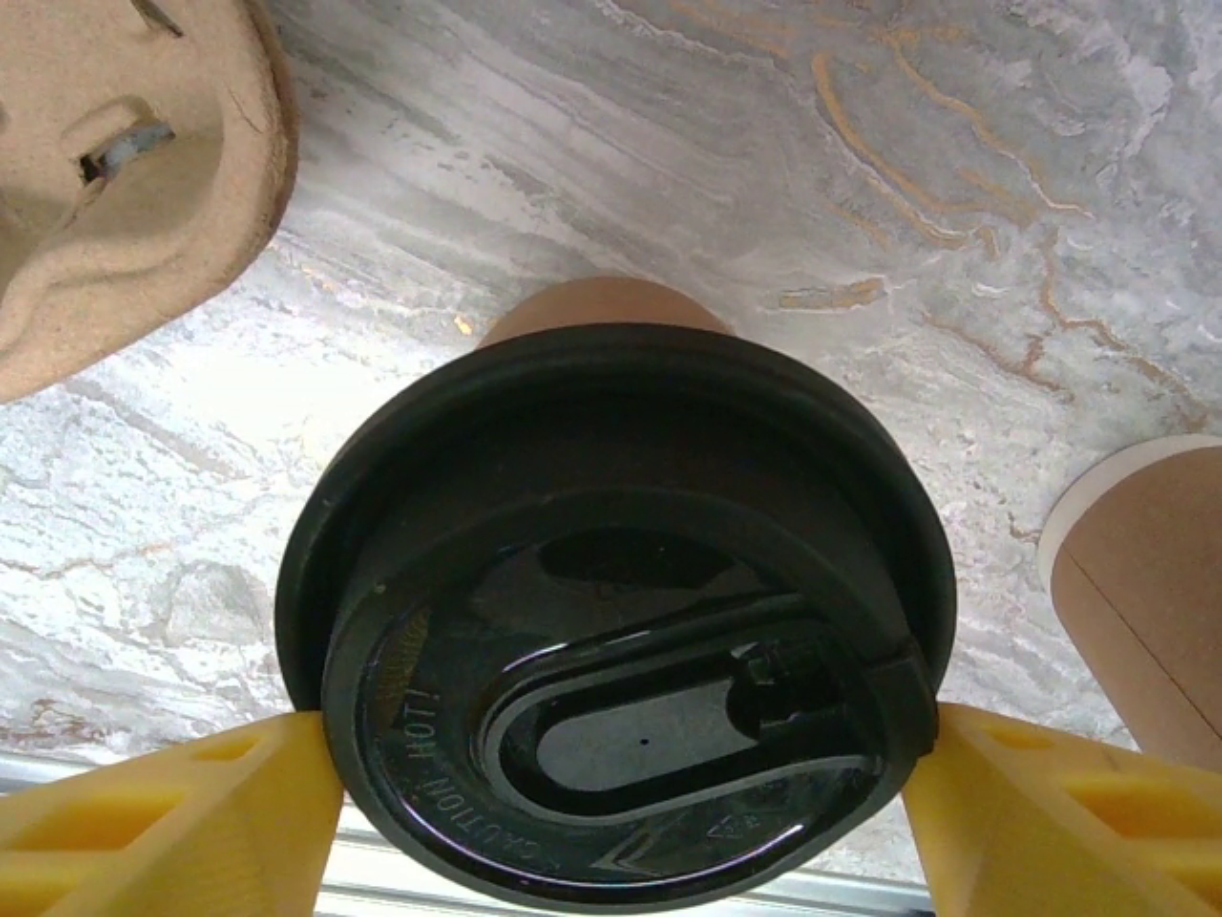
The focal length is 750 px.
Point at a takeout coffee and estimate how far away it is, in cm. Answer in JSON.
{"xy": [611, 574], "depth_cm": 7.5}
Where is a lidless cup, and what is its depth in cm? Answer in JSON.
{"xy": [1146, 574], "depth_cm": 16.2}
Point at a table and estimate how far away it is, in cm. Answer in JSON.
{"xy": [762, 170], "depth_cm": 15.8}
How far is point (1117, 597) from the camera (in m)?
0.167
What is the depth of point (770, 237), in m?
0.164
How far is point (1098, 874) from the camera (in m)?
0.058
